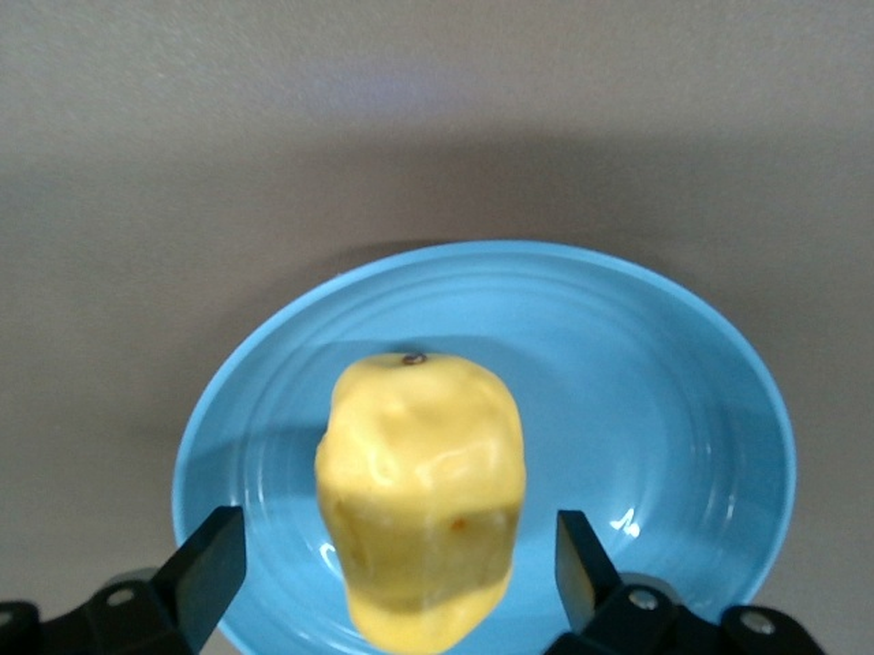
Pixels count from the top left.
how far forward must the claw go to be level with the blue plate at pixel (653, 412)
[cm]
Estimated 1.6 cm.
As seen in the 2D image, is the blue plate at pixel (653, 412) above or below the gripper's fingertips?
The blue plate at pixel (653, 412) appears above the gripper's fingertips in the 2D image.
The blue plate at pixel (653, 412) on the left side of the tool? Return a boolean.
false
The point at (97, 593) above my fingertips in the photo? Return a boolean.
False.
